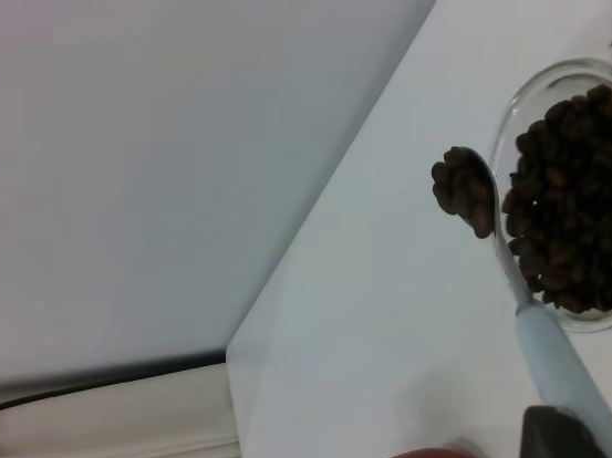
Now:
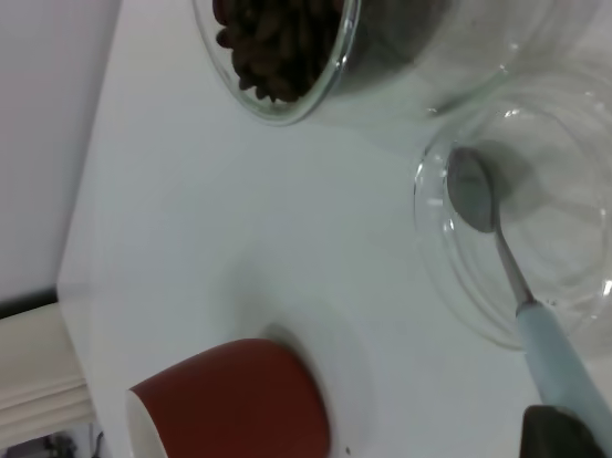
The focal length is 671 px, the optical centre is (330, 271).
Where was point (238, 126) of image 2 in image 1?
[456, 265]
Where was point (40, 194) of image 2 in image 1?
[238, 274]
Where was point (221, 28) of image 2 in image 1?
[511, 239]
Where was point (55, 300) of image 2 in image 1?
[223, 360]
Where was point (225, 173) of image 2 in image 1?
[434, 298]
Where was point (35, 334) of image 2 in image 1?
[202, 390]
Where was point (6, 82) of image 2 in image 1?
[242, 190]
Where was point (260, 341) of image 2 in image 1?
[452, 452]
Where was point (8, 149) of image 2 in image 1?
[226, 240]
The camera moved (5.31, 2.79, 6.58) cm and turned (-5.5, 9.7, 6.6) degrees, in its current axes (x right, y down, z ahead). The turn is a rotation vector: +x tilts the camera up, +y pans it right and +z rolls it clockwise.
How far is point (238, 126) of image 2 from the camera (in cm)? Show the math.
Same point in image 1: (456, 265)
Lens distortion: small
Without the rotation = (456, 265) rotated by (5.5, -9.7, -6.6) degrees = (336, 193)
Disparity in x = 336 − 238 = 98 px
Pixels from centre = 336 − 330 = 6 px
Depth = (focal length × move right − pixels from centre × move ahead) / disparity = (671 × 5.31 − 6 × 6.58) / 98 = (3563.01 − 39.48) / 98 = 3523.53 / 98 = 36.0 cm
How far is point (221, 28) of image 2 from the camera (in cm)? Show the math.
Same point in image 1: (511, 239)
Lens distortion: small
Without the rotation = (511, 239) rotated by (5.5, -9.7, -6.6) degrees = (386, 162)
Disparity in x = 386 − 221 = 165 px
Pixels from centre = 386 − 330 = 56 px
Depth = (focal length × move right − pixels from centre × move ahead) / disparity = (671 × 5.31 − 56 × 6.58) / 165 = (3563.01 − 368.48) / 165 = 3194.53 / 165 = 19.4 cm
